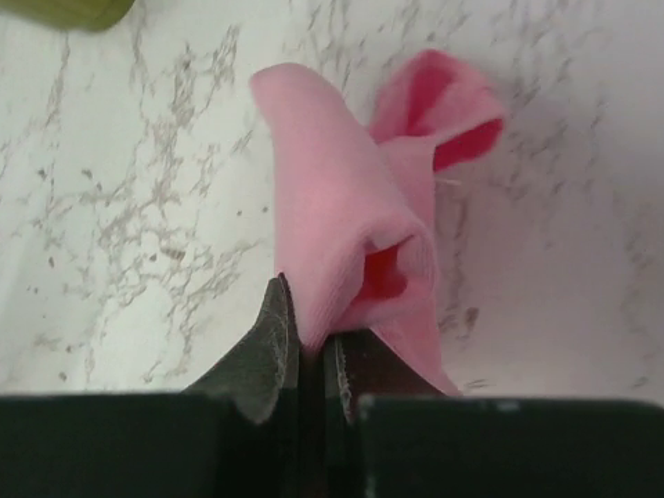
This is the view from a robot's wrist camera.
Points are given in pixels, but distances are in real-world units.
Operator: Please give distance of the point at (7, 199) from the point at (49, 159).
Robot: Straight line: 7.0 centimetres.
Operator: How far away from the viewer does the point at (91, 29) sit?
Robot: 47.5 centimetres, roughly.
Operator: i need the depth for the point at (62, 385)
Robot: The camera is 48.8 centimetres from the point at (62, 385).
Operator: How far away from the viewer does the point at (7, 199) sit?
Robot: Maybe 53.2 centimetres.
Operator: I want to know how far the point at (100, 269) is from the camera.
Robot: The camera is 47.1 centimetres from the point at (100, 269).
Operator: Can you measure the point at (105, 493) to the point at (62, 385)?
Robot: About 52.3 centimetres, straight-line.
